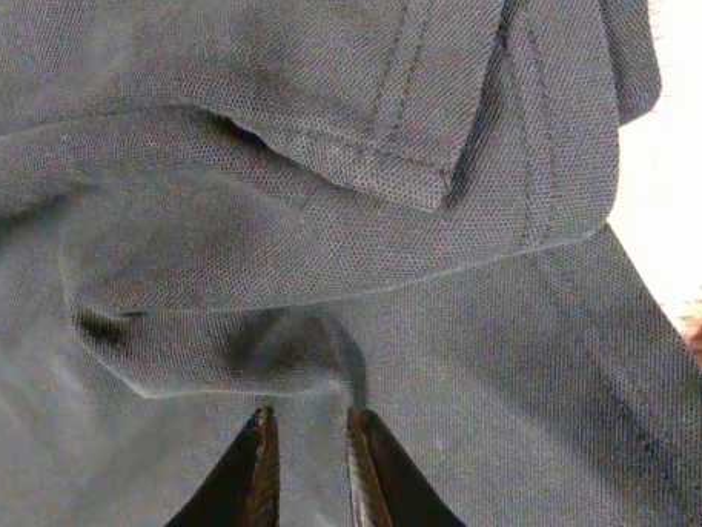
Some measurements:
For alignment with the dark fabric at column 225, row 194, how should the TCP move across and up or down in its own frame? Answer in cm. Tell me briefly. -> You'd move 2.6cm left and 3.1cm up.
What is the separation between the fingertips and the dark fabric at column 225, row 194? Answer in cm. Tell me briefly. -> It's 6.5cm.
